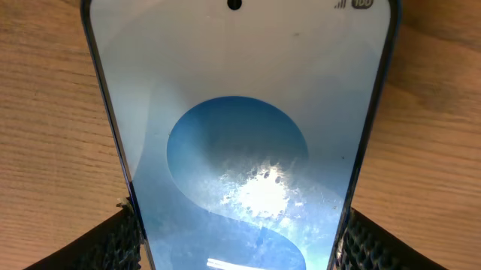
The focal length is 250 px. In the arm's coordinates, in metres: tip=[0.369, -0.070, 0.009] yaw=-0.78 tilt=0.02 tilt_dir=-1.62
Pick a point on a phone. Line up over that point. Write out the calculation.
Phone: at (237, 128)
Where the gripper would land: (239, 221)
Error right in the image ≈ -0.001 m
Error up in the image ≈ 0.042 m
Image right, in the arm's axes = (cos(yaw), sin(yaw)) = (cos(-0.78), sin(-0.78)) = (0.711, -0.703)
Image up, in the arm's axes = (-sin(yaw), cos(yaw)) = (0.703, 0.711)
Move = error right · image right + error up · image up = -0.001 · (0.711, -0.703) + 0.042 · (0.703, 0.711) = (0.029, 0.031) m
New position = tip + move = (0.369, -0.070) + (0.029, 0.031) = (0.398, -0.039) m
Length of the move = √(0.029² + 0.031²) = 0.042 m
Lined up already (within 0.02 m)? 0.042 ≥ 0.02, so no
